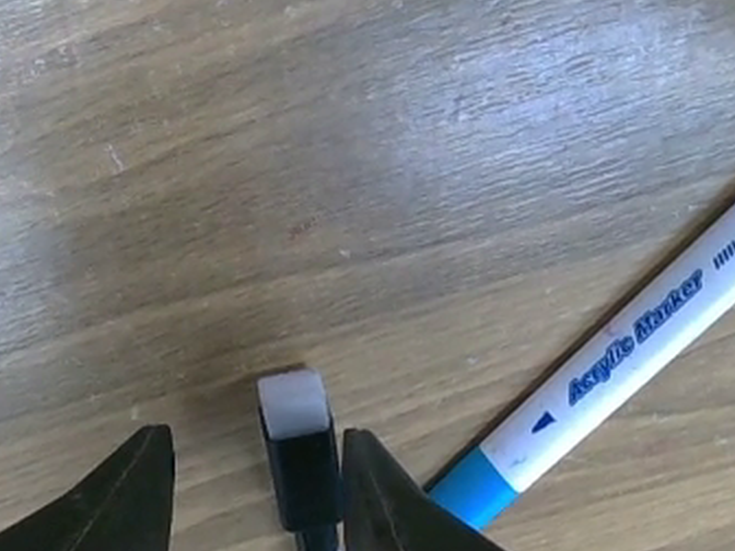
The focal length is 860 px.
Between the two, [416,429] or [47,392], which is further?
[416,429]

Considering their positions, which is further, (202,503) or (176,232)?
(202,503)

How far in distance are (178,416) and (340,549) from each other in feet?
0.14

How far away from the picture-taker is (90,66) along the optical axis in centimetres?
13.0

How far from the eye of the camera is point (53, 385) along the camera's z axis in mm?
150

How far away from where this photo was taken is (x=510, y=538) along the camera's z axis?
0.19m

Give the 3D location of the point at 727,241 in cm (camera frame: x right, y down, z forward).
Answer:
(6.5, -0.6, 16.1)

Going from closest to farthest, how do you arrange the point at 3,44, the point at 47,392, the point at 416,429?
the point at 3,44
the point at 47,392
the point at 416,429

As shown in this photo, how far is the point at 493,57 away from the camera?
144 mm

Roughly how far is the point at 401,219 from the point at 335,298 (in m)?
0.02

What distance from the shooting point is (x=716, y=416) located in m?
0.19

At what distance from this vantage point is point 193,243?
146 millimetres

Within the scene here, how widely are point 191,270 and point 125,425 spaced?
0.112 ft

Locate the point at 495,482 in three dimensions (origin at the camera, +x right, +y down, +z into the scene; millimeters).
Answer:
(25, 41, 169)

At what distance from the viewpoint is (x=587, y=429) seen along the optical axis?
0.17 metres

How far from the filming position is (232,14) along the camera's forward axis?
132 millimetres

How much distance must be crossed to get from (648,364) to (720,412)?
3.4 centimetres
